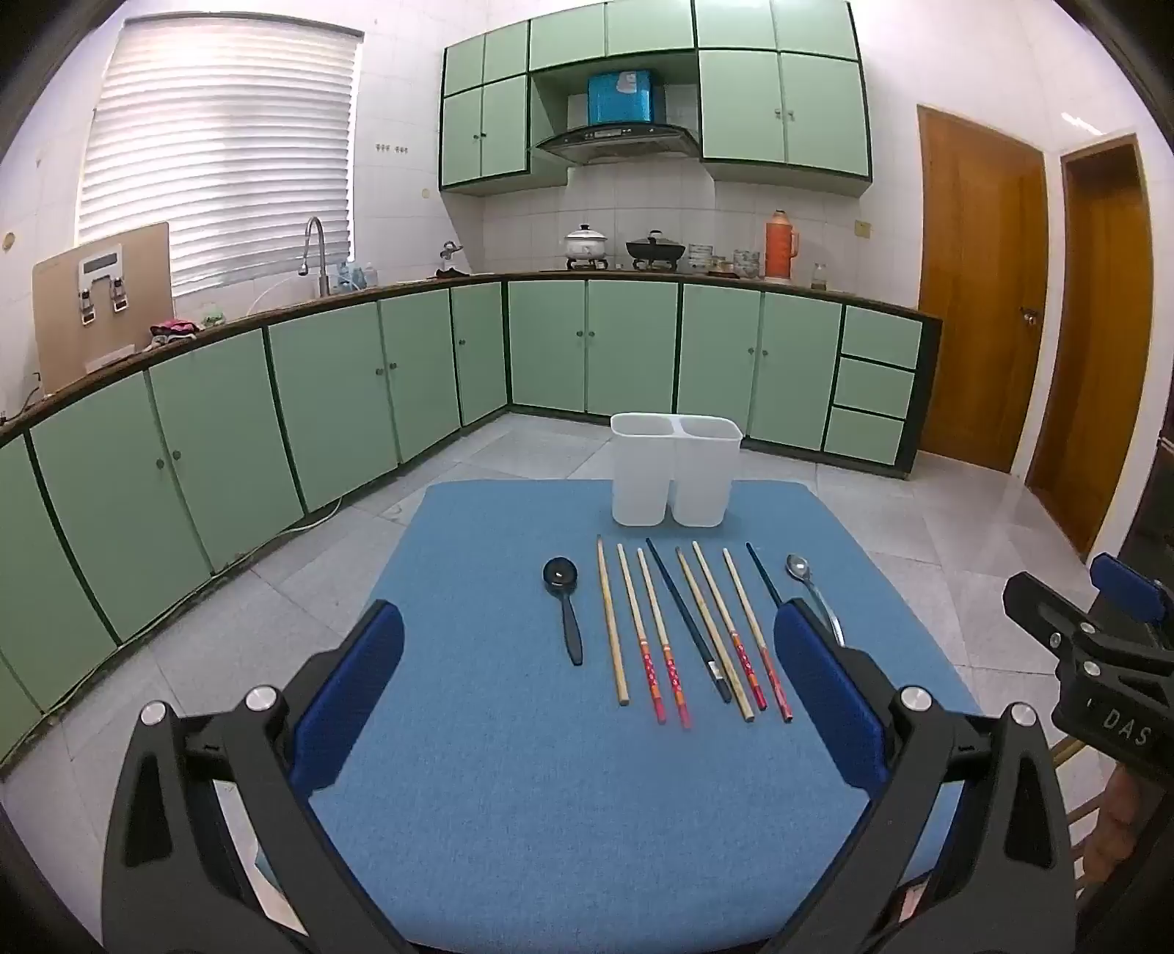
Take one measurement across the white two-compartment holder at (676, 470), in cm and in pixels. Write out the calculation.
Actual span ≈ 14.4 cm
Edge pixels: (612, 469), (734, 472)
Apparent span = √((734 - 612)² + (472 - 469)²) = 122 px
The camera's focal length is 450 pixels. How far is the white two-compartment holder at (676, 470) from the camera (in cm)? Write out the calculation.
Distance from the camera = focal length × actual span / apparent span = 450 × 14.4 / 122 = 53.1 cm
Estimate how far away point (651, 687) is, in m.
0.331
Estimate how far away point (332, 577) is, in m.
1.187
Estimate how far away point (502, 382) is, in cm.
240.6
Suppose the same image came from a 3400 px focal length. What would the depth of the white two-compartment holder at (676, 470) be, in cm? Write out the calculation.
Distance from the camera = focal length × actual span / apparent span = 3400 × 14.4 / 122 = 401.3 cm
